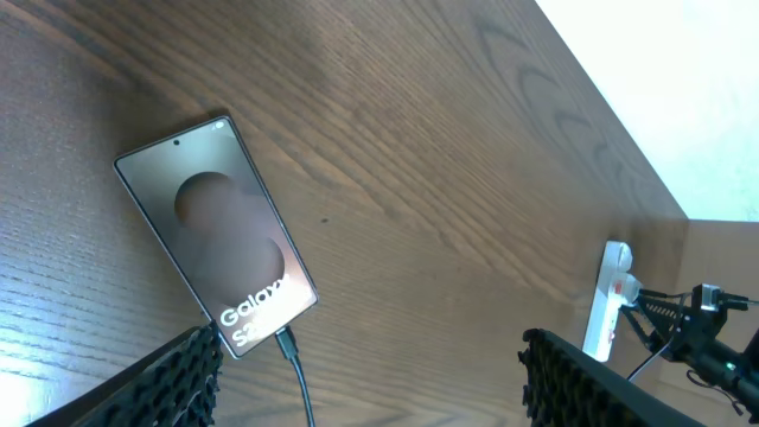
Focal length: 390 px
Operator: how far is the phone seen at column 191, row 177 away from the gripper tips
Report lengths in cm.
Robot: 21.2 centimeters.
